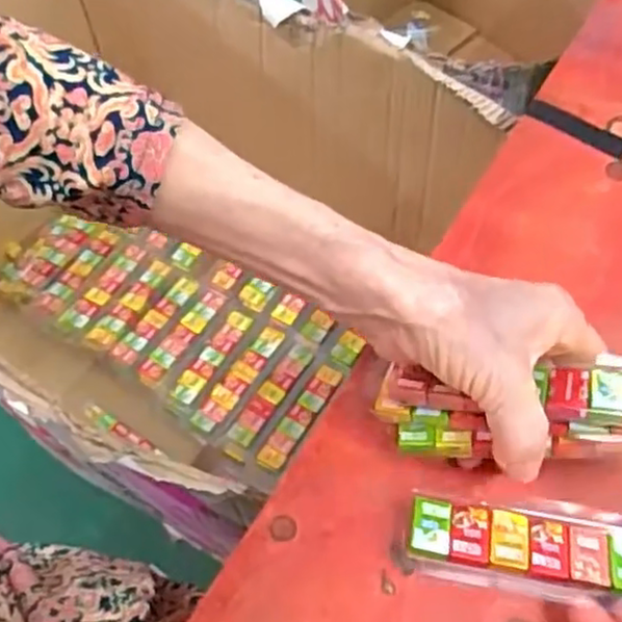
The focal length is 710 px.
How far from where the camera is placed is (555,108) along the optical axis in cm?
46.2

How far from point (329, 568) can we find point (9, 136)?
22.5 cm

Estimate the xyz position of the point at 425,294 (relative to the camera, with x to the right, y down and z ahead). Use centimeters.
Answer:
(4.5, -0.6, 27.3)

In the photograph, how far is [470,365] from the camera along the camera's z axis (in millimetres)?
274

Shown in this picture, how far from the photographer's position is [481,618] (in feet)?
0.975

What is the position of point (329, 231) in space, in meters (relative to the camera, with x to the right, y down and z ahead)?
(0.007, -0.031, 0.280)

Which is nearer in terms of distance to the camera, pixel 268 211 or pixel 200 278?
pixel 268 211

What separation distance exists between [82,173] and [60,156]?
11 millimetres

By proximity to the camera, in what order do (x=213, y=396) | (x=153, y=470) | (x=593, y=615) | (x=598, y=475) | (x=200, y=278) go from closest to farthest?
1. (x=593, y=615)
2. (x=598, y=475)
3. (x=153, y=470)
4. (x=213, y=396)
5. (x=200, y=278)

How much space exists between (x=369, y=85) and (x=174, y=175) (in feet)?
1.310

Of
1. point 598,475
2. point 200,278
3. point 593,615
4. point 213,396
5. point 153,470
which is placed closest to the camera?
point 593,615

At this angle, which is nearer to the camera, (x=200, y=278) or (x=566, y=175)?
(x=566, y=175)

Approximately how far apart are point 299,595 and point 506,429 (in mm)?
117

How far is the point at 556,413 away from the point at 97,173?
21.4 cm

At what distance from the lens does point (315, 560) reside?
12.30 inches

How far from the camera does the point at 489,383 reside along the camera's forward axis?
276mm

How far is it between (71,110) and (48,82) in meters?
0.014

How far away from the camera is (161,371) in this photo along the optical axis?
0.742 metres

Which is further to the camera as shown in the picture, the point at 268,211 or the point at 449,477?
the point at 449,477

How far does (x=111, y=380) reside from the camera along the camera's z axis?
76.5cm

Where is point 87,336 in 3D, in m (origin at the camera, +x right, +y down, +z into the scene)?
(-0.237, 0.028, 0.759)

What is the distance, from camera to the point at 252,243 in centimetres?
29.2

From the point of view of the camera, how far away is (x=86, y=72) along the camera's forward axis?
0.285 metres
